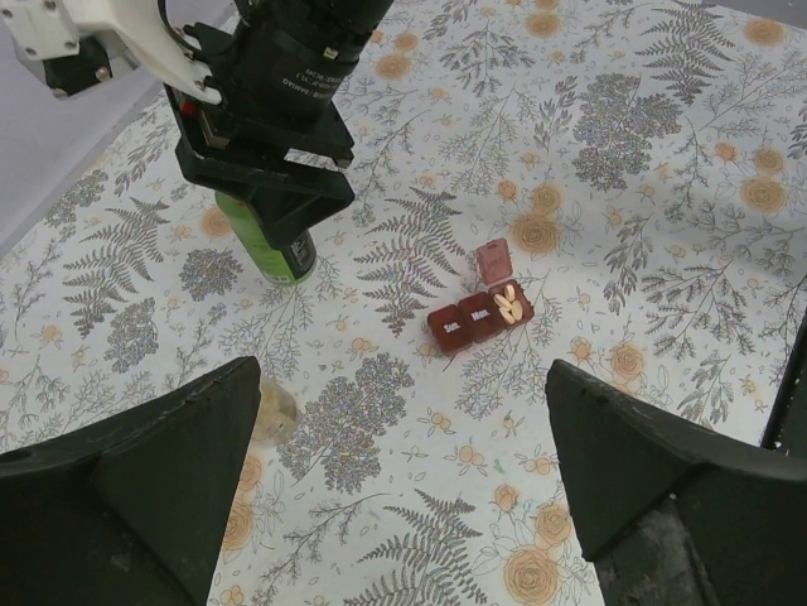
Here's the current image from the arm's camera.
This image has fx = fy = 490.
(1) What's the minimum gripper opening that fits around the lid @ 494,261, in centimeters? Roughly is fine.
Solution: 3cm
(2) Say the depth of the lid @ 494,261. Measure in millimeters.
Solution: 416mm
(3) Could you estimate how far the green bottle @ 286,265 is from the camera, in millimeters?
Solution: 380mm
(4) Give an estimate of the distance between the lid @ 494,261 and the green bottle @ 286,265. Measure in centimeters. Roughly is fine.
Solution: 17cm
